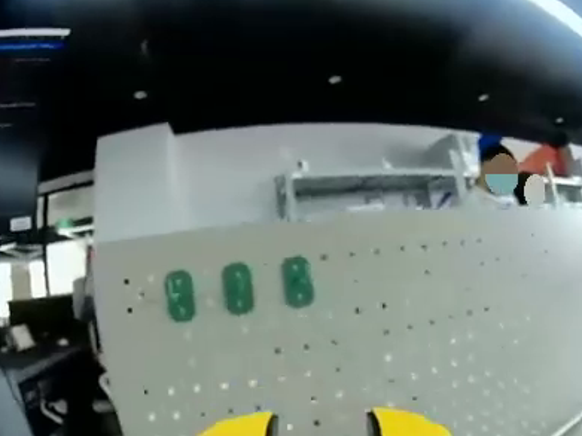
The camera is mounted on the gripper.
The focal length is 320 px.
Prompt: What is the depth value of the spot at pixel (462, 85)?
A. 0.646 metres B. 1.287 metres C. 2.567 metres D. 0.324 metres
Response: C. 2.567 metres

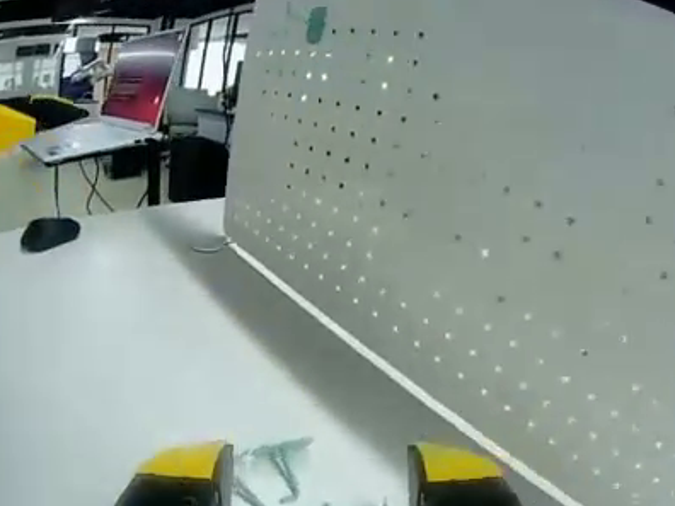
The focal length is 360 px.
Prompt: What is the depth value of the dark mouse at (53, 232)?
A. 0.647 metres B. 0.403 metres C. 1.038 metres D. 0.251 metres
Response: B. 0.403 metres

